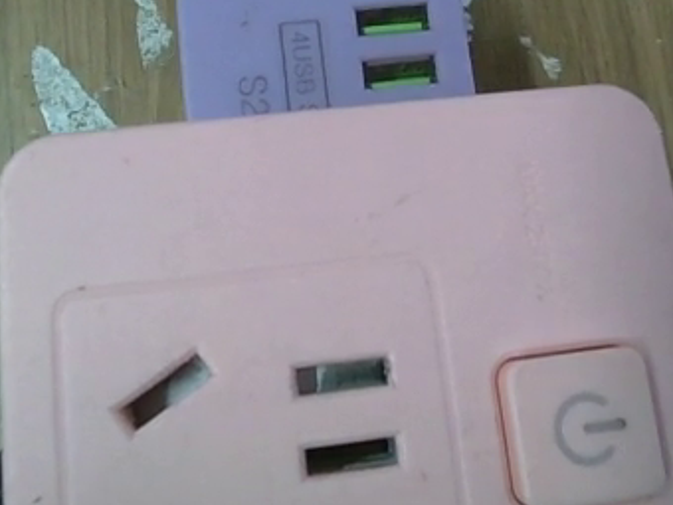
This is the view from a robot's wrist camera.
If the image were displayed upside down on a monitor, which of the pink socket block at (357, 379) or the purple power strip at (313, 26) would a viewer see further down the screen?
The purple power strip
If the screen darkens row by row starting at the bottom, which of the pink socket block at (357, 379) or the purple power strip at (313, 26) goes dark first?
The pink socket block
If the true camera distance of the pink socket block at (357, 379) were mistakenly recorded as the distance of the purple power strip at (313, 26), would the recorded value for the purple power strip at (313, 26) be too low or too high?
Too low
